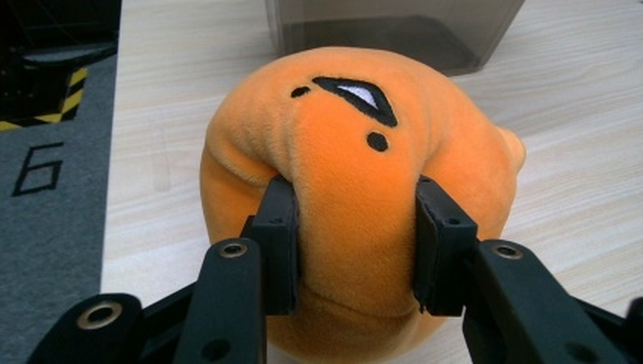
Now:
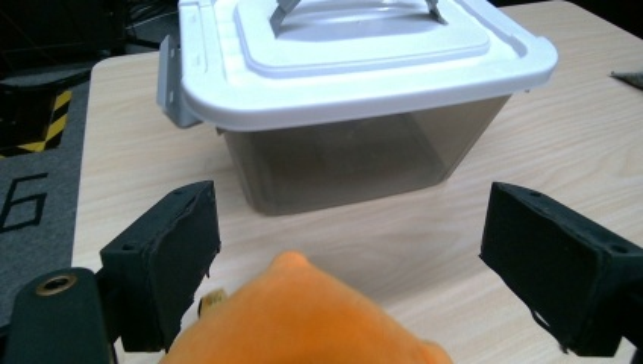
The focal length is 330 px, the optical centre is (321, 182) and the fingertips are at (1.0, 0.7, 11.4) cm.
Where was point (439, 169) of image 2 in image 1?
[471, 58]
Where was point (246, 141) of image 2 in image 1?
out of view
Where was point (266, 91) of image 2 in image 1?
out of view
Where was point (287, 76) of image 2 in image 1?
out of view
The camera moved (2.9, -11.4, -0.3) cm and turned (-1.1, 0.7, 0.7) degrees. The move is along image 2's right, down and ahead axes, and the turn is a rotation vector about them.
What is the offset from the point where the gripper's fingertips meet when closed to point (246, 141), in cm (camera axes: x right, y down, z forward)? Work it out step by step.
Match in image 1: out of view, so can't triangulate
Estimated depth ≈ 20.1 cm
Right of the camera = (x - centre x) · depth / focal length = (246 - 321) · 20.1 / 330 = -4.6 cm
Down from the camera = (y - centre y) · depth / focal length = (141 - 182) · 20.1 / 330 = -2.5 cm
From the fingertips = (right, down, depth) - fingertips = (-4.6, -2.5, 20.1) - (1.0, 0.7, 11.4) = (-5.6, -3.2, 8.7) cm
Is that point where the fingertips would close? no
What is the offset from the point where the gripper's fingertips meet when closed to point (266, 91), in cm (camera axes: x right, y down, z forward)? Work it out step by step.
Match in image 1: out of view, so can't triangulate
Estimated depth ≈ 17.0 cm
Right of the camera = (x - centre x) · depth / focal length = (266 - 321) · 17.0 / 330 = -2.8 cm
Down from the camera = (y - centre y) · depth / focal length = (91 - 182) · 17.0 / 330 = -4.7 cm
From the fingertips = (right, down, depth) - fingertips = (-2.8, -4.7, 17.0) - (1.0, 0.7, 11.4) = (-3.8, -5.4, 5.6) cm
Is that point where the fingertips would close? no
